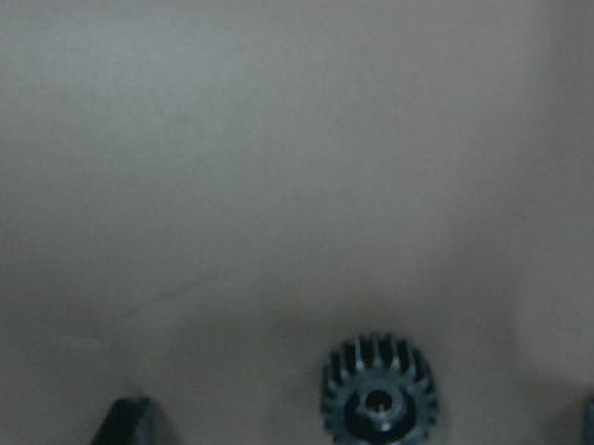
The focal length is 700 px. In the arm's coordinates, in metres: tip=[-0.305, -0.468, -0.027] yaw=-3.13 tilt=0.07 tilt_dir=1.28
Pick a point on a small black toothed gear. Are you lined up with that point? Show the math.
Small black toothed gear: at (380, 401)
Spot straight below the gripper: (362, 410)
Error right in the picture ≈ 0.002 m
Error up in the picture ≈ 0.014 m
Picture right, in the arm's axes = (cos(yaw), sin(yaw)) = (cos(-3.13), sin(-3.13)) = (-1.000, -0.012)
Picture up, in the arm's axes = (-sin(yaw), cos(yaw)) = (0.012, -1.000)
Move = error right * picture right + error up * picture up = 0.002 * (-1.000, -0.012) + 0.014 * (0.012, -1.000) = (-0.002, -0.014) m
Goal = tip + move = (-0.305, -0.468) + (-0.002, -0.014) = (-0.307, -0.482) m
Length of the move = sqrt((-0.002)^2 + (-0.014)^2) = 0.014 m
Lined up (within 0.02 m)? 0.014 < 0.02, so yes
